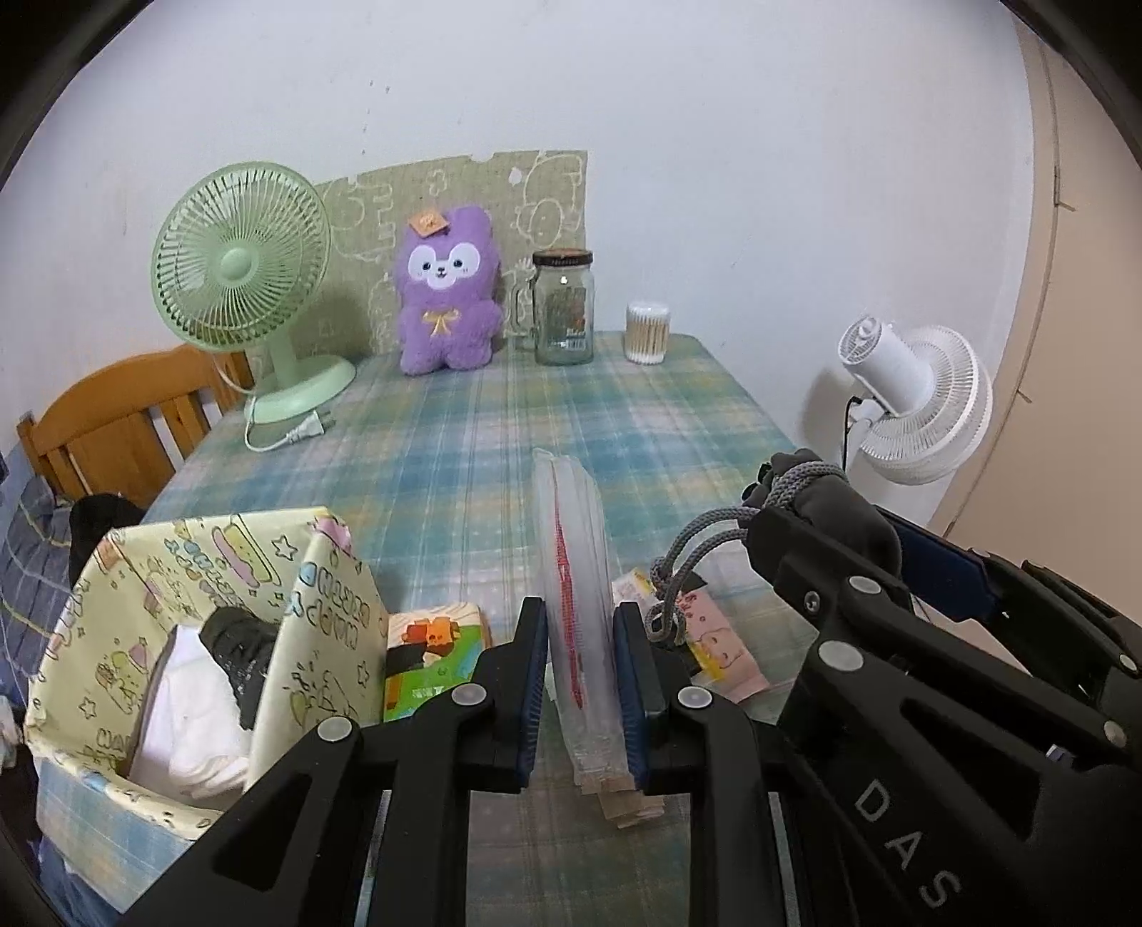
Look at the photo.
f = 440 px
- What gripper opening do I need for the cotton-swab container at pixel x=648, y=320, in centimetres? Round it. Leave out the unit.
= 5
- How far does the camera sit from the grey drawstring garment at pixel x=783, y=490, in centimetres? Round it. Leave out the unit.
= 12
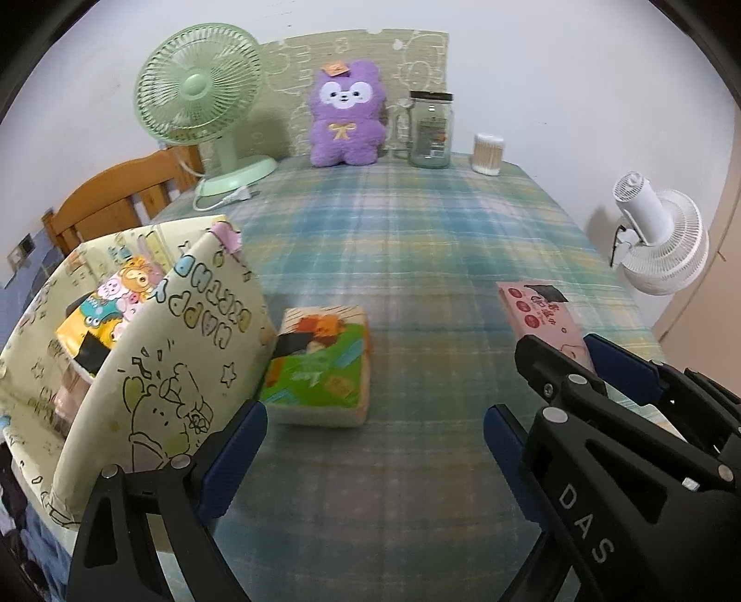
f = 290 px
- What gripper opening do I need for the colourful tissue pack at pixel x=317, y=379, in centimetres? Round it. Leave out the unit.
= 5
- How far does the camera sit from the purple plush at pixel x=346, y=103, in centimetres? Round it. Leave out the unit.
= 37
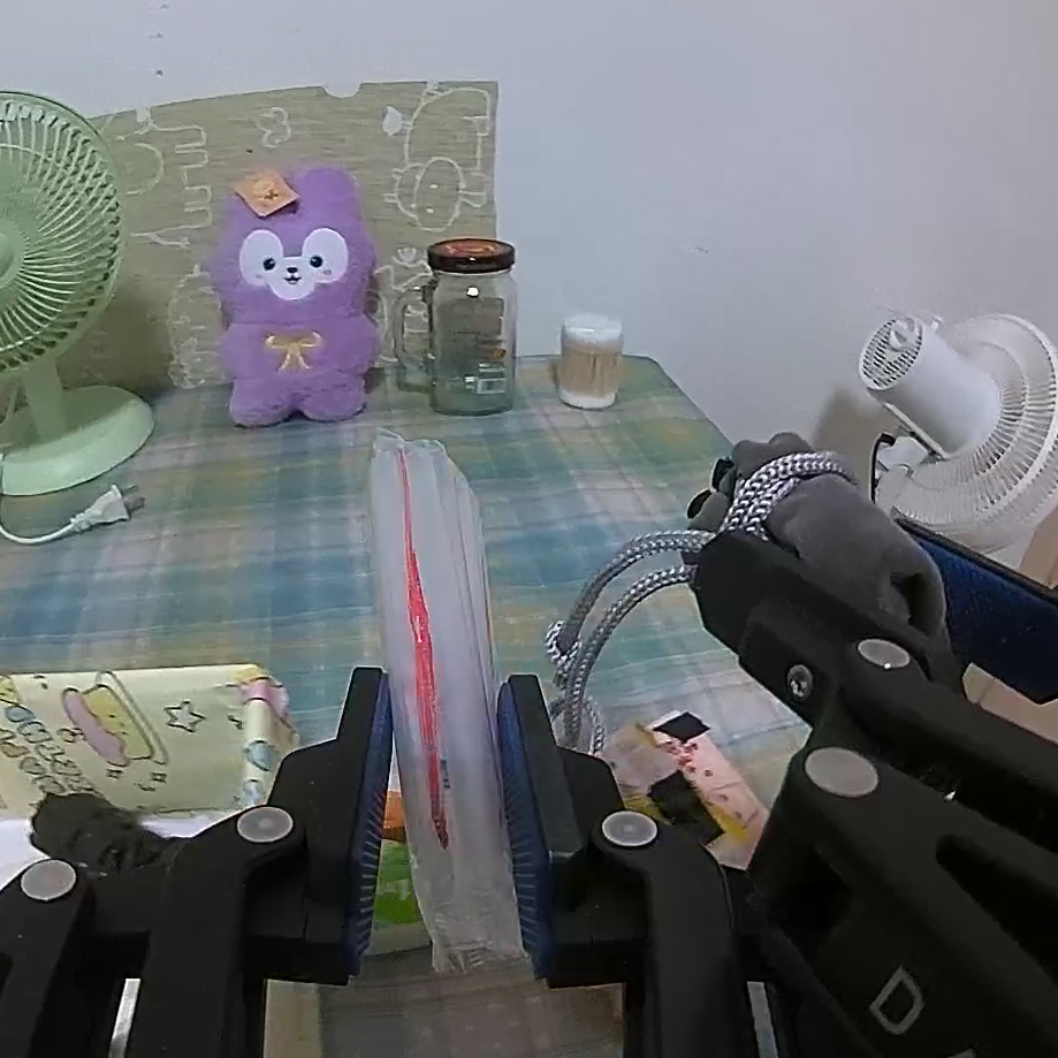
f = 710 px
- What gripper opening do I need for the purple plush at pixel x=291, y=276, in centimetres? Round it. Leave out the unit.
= 12
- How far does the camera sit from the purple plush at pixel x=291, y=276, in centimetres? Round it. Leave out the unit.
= 54
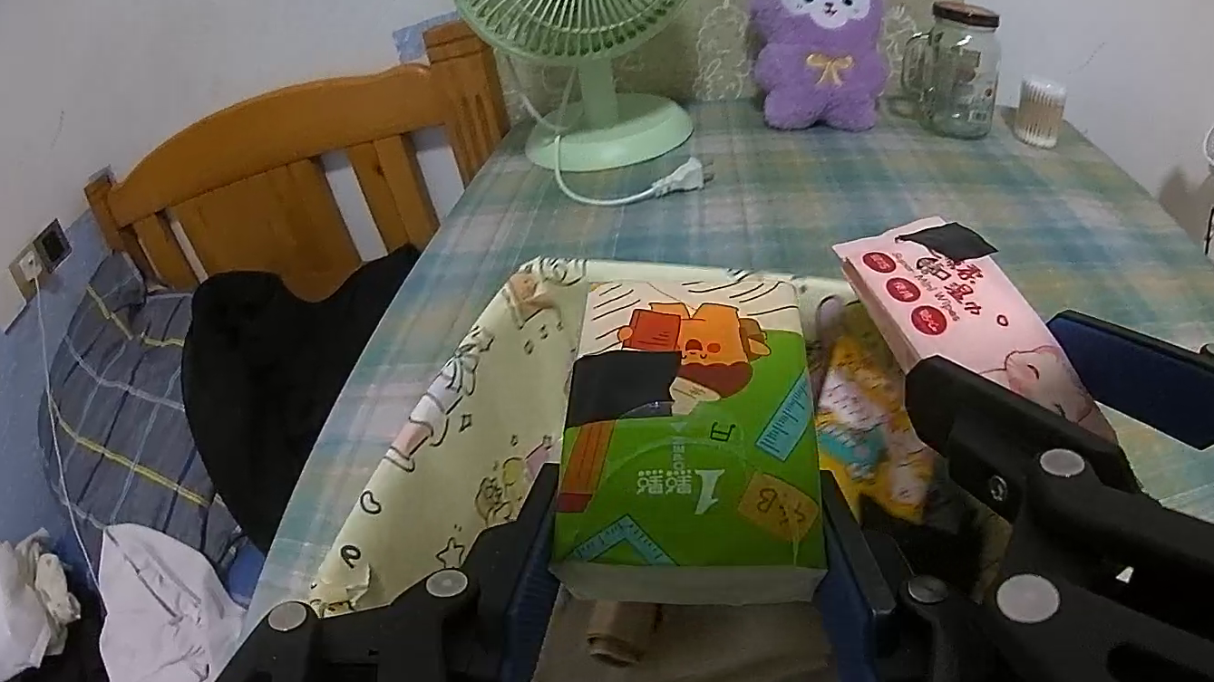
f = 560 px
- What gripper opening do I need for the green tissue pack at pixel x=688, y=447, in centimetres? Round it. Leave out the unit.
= 5
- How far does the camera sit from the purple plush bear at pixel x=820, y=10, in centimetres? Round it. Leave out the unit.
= 46
